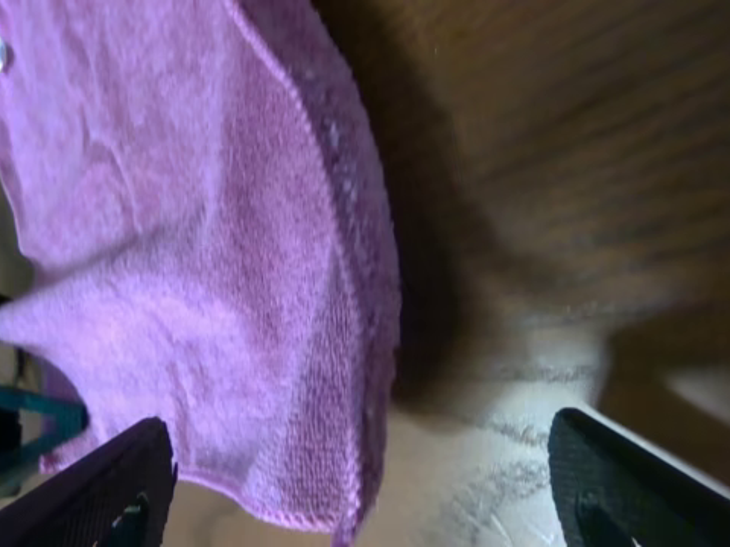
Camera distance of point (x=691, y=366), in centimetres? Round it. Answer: Around 9 centimetres
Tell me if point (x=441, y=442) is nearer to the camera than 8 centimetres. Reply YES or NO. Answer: NO
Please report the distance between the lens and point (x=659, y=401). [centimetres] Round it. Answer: Around 10 centimetres
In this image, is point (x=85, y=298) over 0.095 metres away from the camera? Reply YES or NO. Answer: YES
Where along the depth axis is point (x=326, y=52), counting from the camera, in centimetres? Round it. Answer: Around 13 centimetres
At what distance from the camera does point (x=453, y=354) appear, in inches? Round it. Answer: Around 5 inches
